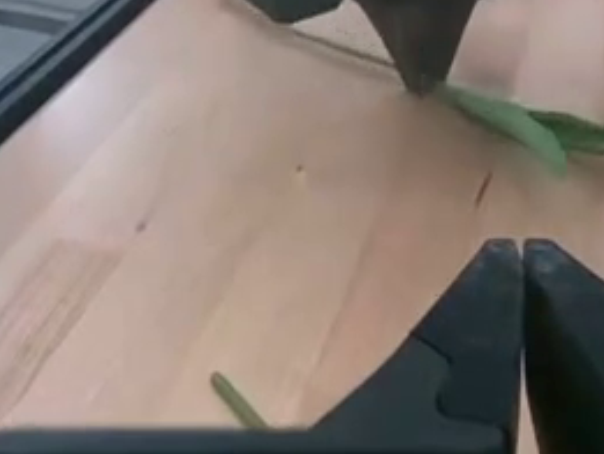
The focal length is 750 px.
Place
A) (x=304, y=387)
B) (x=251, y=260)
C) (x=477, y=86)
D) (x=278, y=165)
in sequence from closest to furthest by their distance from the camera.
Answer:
(x=304, y=387)
(x=251, y=260)
(x=278, y=165)
(x=477, y=86)

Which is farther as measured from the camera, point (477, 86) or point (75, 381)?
point (477, 86)

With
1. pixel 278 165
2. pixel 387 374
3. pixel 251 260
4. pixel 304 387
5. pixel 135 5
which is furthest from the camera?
pixel 135 5

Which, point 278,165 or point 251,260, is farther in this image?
point 278,165

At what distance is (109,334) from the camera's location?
0.308 m

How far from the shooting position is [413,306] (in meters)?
0.304

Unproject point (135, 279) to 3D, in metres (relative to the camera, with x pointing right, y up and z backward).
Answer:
(-0.064, -0.020, -0.327)

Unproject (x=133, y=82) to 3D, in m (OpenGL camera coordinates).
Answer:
(-0.089, 0.079, -0.428)

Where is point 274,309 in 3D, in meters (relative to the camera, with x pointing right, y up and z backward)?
(-0.009, -0.032, -0.309)

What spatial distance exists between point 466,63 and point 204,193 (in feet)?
0.555

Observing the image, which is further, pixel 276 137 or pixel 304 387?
pixel 276 137

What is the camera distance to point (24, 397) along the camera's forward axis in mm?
292

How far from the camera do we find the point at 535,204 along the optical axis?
33.8 cm

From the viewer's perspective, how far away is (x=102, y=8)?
1.579 feet

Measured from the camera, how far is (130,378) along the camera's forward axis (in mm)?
294

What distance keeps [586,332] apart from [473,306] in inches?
0.49

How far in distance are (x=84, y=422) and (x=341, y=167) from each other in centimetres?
15.5

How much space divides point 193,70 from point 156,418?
0.703 ft

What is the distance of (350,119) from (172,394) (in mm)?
170

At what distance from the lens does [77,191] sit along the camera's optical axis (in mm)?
367

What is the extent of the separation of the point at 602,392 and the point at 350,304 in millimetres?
240

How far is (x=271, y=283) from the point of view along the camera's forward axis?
31.8cm

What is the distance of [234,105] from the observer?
40.6 centimetres
